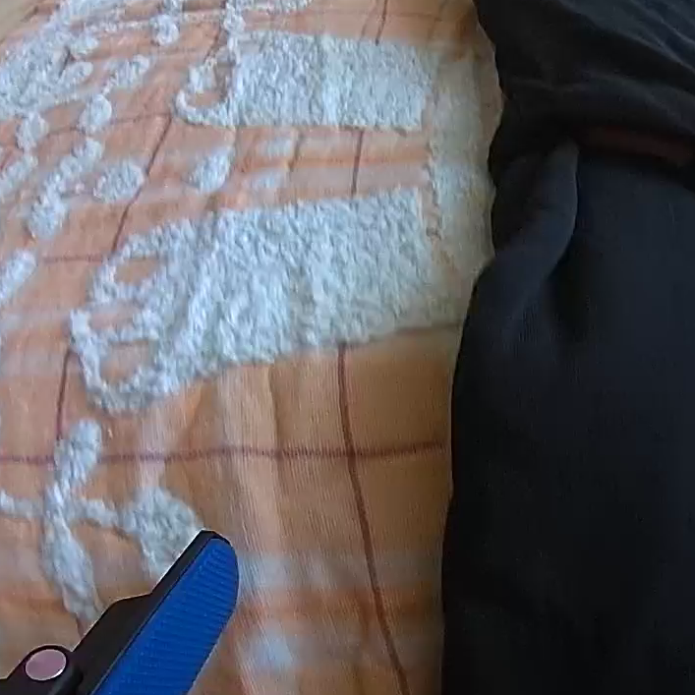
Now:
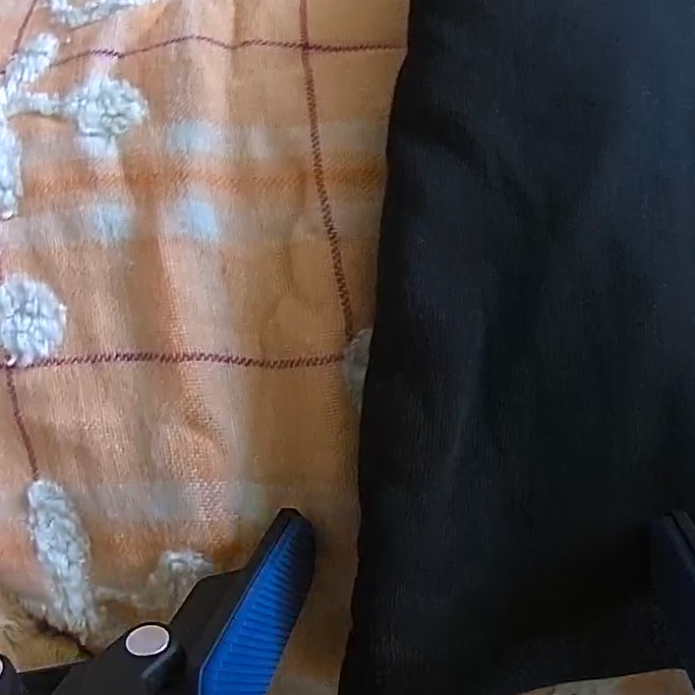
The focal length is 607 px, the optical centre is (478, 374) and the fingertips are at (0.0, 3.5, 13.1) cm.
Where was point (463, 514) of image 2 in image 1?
out of view
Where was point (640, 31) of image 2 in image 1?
[688, 393]
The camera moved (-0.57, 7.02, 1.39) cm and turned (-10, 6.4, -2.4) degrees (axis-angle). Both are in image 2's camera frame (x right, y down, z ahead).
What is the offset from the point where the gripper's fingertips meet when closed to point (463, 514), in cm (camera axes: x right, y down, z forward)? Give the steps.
Same point in image 1: out of view, so can't triangulate
Depth by eye ≈ 10.7 cm
Right of the camera = (x − centre x) × depth ÷ focal length = (463 − 478) × 10.7 ÷ 607 = -0.3 cm
Down from the camera = (y − centre y) × depth ÷ focal length = (514 − 374) × 10.7 ÷ 607 = 2.5 cm
Offset = (right, down, depth) − fingertips = (-0.3, 2.5, 10.7) − (0.0, 3.5, 13.1) = (-0.3, -1.0, -2.4) cm
Between the fingers? maybe
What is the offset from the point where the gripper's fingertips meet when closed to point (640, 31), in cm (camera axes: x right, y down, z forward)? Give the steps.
Same point in image 1: (688, 393)
Lens distortion: too large to triangulate
Depth by eye ≈ 13.9 cm
Right of the camera ≈ 4.3 cm
Down from the camera ≈ -9.1 cm
Offset = (right, down, depth) − fingertips = (4.3, -9.1, 13.9) − (0.0, 3.5, 13.1) = (4.3, -12.6, 0.8) cm
Between the fingers? no
